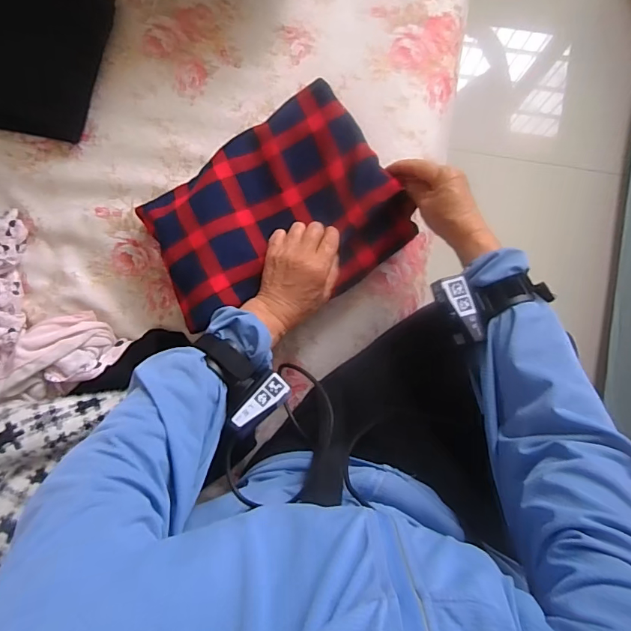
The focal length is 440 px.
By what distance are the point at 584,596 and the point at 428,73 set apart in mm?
600

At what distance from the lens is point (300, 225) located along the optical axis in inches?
19.51

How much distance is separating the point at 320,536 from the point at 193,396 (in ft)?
0.550

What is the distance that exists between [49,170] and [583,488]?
0.695 meters

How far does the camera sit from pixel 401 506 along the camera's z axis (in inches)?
16.77

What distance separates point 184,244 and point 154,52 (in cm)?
30.2

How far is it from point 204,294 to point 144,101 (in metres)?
0.299

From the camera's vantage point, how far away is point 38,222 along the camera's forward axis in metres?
0.584

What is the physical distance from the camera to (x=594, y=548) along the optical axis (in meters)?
0.274

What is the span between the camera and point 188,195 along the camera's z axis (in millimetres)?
518

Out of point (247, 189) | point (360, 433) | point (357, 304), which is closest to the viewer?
point (360, 433)

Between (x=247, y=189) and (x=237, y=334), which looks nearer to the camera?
(x=237, y=334)

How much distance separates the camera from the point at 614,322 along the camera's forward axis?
0.962m

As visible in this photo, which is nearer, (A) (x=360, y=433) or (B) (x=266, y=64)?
(A) (x=360, y=433)

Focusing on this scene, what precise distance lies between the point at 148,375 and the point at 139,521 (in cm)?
13.4

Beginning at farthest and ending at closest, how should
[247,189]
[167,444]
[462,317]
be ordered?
[247,189]
[462,317]
[167,444]

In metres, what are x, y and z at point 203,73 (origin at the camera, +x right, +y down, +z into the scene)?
(-0.151, -0.327, 0.596)

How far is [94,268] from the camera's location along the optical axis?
1.910ft

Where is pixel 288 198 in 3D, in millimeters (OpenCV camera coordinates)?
(-31, -138, 520)

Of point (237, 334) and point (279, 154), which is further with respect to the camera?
point (279, 154)

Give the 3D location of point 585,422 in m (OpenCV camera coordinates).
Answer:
(0.213, 0.084, 0.348)

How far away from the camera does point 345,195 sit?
0.523 m

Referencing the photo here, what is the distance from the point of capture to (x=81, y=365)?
1.773 ft
